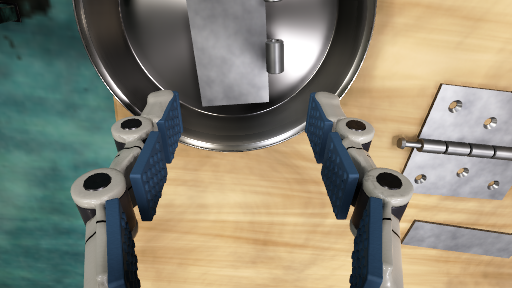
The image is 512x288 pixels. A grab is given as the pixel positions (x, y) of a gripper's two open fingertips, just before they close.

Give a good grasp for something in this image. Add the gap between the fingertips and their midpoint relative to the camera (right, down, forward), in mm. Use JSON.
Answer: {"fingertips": [[246, 55], [299, 53]], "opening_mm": 32, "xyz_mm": [11, -55, 188]}

